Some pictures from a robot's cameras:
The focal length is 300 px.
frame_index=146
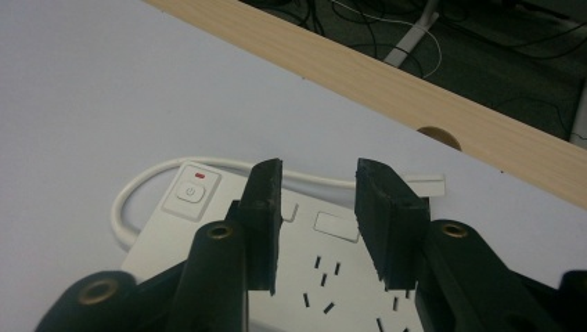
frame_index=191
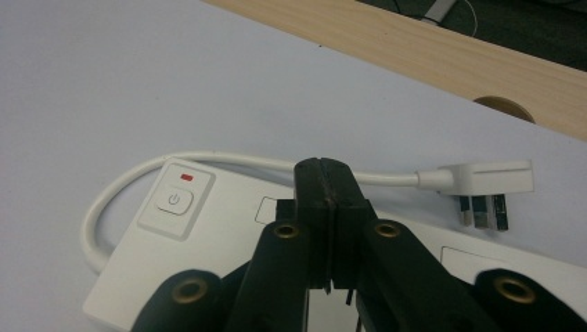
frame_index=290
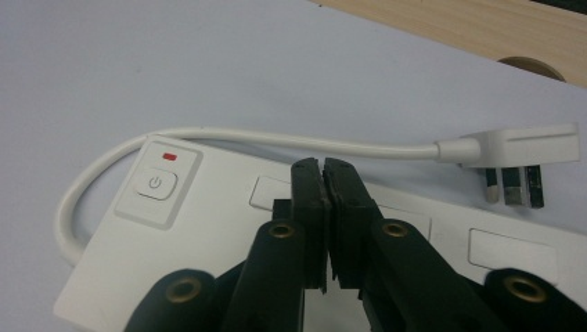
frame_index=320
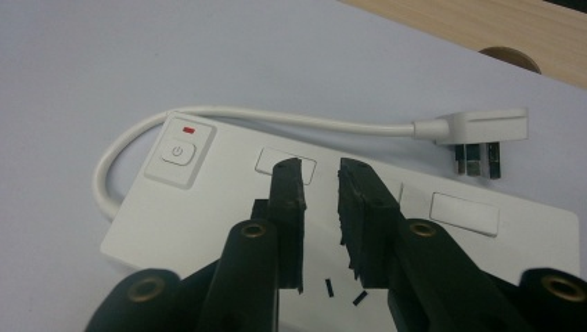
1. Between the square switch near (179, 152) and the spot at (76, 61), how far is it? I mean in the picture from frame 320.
About 14.8 cm.
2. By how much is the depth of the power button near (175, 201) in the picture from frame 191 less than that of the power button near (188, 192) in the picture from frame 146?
5.3 cm.
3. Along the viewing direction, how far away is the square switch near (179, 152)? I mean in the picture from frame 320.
About 16.3 cm.
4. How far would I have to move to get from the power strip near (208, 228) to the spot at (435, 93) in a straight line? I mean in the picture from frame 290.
About 14.6 cm.
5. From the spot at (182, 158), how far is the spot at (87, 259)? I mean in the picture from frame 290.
About 5.7 cm.
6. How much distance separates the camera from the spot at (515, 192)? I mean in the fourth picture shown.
About 16.4 cm.
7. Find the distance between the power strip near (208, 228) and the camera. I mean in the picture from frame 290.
About 12.5 cm.
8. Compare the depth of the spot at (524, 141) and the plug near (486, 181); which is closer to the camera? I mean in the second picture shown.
The plug near (486, 181).
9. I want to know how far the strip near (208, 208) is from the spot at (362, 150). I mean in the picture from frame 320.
About 9.6 cm.
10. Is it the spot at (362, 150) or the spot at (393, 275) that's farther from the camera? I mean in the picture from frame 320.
The spot at (362, 150).
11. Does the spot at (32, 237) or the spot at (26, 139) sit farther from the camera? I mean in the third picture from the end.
The spot at (26, 139).
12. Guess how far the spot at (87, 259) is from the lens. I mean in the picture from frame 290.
About 12.5 cm.
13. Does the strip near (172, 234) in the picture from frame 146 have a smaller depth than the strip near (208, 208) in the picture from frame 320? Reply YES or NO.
NO.
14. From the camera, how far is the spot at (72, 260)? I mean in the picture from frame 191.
About 17.0 cm.
